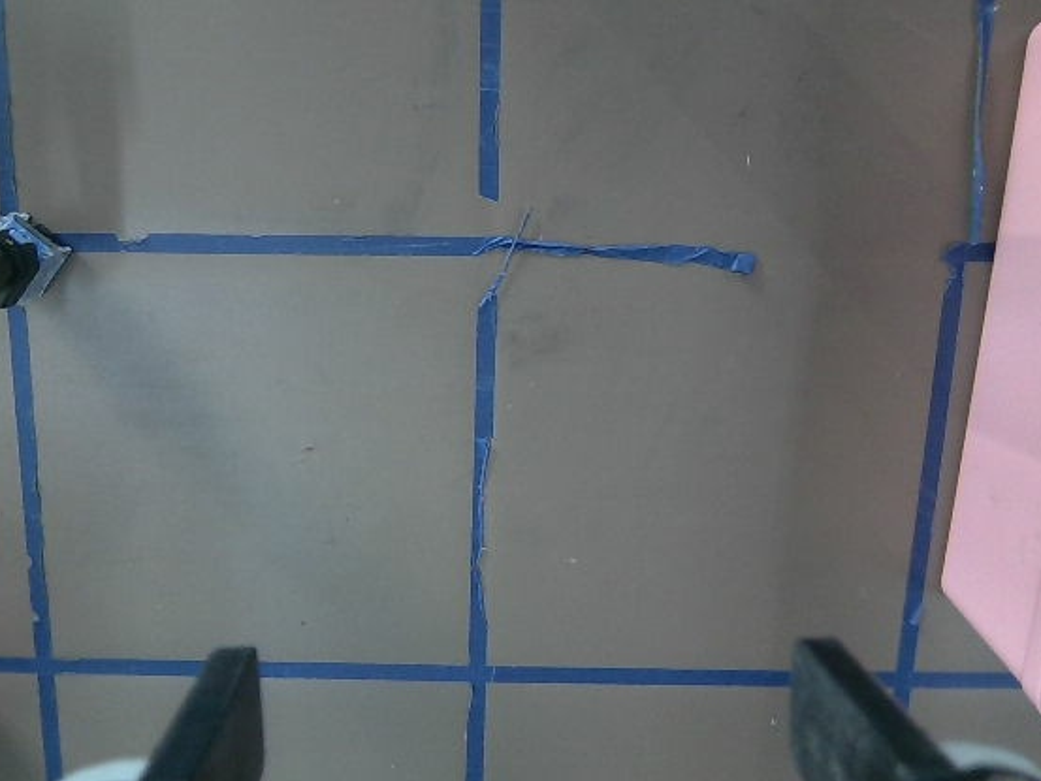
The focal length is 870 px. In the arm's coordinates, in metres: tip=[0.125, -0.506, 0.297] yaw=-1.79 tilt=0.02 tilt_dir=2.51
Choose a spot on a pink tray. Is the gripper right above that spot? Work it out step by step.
Pink tray: at (998, 580)
Spot straight below the gripper: (488, 390)
Gap right in the image ≈ 0.238 m
Gap up in the image ≈ -0.089 m
Image right, in the arm's axes = (cos(yaw), sin(yaw)) = (cos(-1.79), sin(-1.79)) = (-0.217, -0.976)
Image up, in the arm's axes = (-sin(yaw), cos(yaw)) = (0.976, -0.217)
Move = gap right × image right + gap up × image up = 0.238 × (-0.217, -0.976) + (-0.089) × (0.976, -0.217) = (-0.139, -0.213) m
Goal = tip + move = (0.125, -0.506) + (-0.139, -0.213) = (-0.014, -0.719) m
Distance to move = √((-0.139)² + (-0.213)²) = 0.254 m
Lined up (within 0.02 m)? 0.254 ≥ 0.02, so no
